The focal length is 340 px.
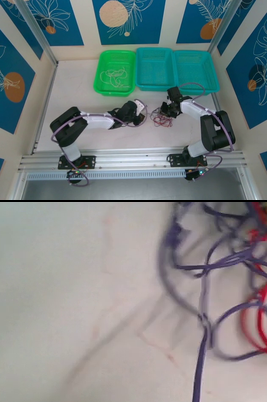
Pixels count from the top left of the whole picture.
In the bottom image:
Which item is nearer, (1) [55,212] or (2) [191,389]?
(2) [191,389]

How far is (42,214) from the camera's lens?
0.171m

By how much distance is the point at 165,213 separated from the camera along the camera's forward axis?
0.180 meters

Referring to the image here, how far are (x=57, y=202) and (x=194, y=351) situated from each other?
0.099 metres

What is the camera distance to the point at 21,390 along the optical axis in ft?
0.450

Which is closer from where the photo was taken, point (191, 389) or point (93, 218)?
point (191, 389)

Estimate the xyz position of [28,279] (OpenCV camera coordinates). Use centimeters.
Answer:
(-4.5, -1.0, 15.6)

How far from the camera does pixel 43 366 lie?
0.142 meters

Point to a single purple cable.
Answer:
[199,371]

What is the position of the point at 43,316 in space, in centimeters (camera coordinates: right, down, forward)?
(-3.8, 0.6, 15.0)

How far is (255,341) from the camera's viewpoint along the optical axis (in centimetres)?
15.6

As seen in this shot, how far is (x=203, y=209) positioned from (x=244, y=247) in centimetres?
3.1

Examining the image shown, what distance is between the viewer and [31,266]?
15.9 cm

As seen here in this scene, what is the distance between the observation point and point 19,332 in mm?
146

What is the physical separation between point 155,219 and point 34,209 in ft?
0.193

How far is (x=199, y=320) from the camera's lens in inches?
6.19

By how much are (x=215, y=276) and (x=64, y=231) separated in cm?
7.7
